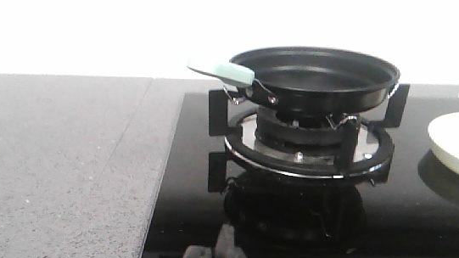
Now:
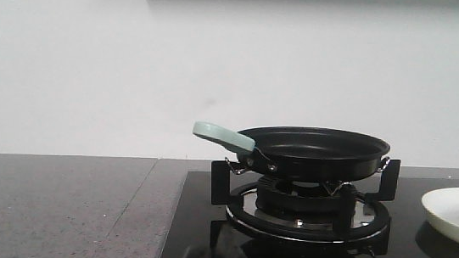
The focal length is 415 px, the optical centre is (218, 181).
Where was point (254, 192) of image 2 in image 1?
[254, 119]
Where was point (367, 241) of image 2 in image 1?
[368, 175]
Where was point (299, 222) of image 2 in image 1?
[300, 156]
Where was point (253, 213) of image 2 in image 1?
[252, 145]
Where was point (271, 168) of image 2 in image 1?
[272, 100]
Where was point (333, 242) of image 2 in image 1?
[333, 177]
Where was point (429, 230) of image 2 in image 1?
[432, 159]
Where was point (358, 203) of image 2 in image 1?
[361, 130]
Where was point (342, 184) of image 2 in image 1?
[346, 118]
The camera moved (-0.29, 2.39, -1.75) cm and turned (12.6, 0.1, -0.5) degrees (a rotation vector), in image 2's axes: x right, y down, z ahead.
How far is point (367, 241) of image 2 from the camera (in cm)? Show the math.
Match in image 1: (368, 175)
Lens distortion: small
Without the rotation = (368, 175) rotated by (-12.6, -0.1, 0.5) degrees = (370, 269)
Parallax in y = 269 − 241 = 28 px
Pixels from centre = 269 − 181 = 88 px
Depth = (focal length × move down − pixels from centre × move ahead) / parallax = (415 × 2.39 − 88 × (-1.75)) / 28 = (991.85 − (-154)) / 28 = 1145.85 / 28 = 40.9 cm
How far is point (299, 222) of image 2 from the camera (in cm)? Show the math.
Match in image 1: (300, 156)
Lens distortion: small
Without the rotation = (300, 156) rotated by (-12.6, -0.1, 0.5) degrees = (300, 249)
Parallax in y = 249 − 222 = 27 px
Pixels from centre = 249 − 181 = 68 px
Depth = (focal length × move down − pixels from centre × move ahead) / parallax = (415 × 2.39 − 68 × (-1.75)) / 27 = (991.85 − (-119)) / 27 = 1110.85 / 27 = 41.1 cm
